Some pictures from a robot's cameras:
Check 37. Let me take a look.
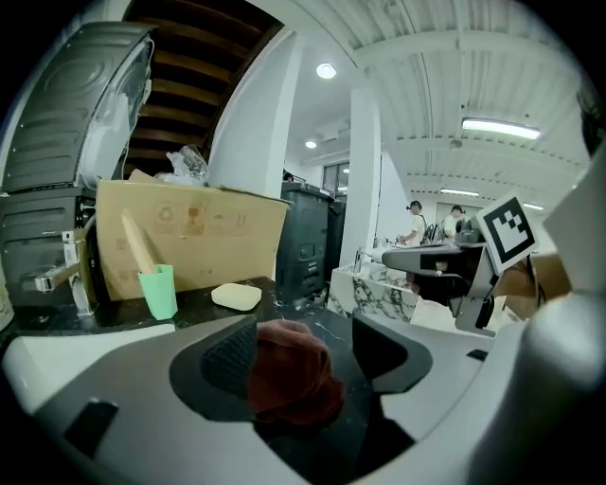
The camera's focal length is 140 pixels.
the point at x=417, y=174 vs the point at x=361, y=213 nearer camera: the point at x=361, y=213
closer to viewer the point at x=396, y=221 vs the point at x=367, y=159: the point at x=367, y=159
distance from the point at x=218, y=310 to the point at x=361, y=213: 123.2 cm
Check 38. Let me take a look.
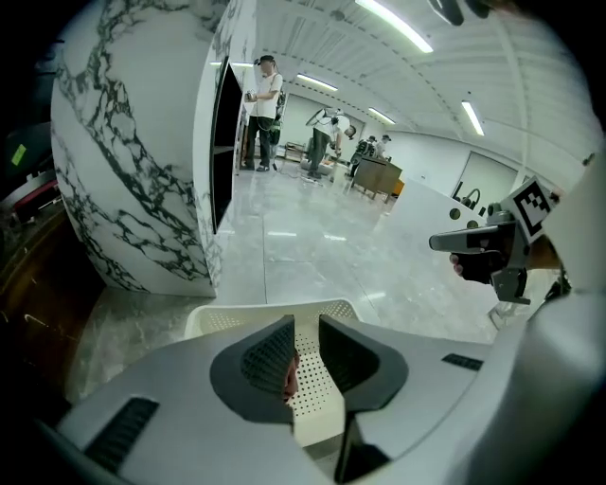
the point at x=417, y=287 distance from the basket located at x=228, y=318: 92.1 cm
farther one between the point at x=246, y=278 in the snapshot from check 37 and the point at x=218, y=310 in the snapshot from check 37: the point at x=246, y=278 in the snapshot from check 37
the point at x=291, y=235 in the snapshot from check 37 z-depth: 98.0 cm
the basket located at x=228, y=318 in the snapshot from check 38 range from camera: 24.8 cm
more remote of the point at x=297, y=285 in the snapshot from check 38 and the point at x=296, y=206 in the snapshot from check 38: the point at x=296, y=206 in the snapshot from check 38
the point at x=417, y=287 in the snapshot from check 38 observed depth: 69.9 cm
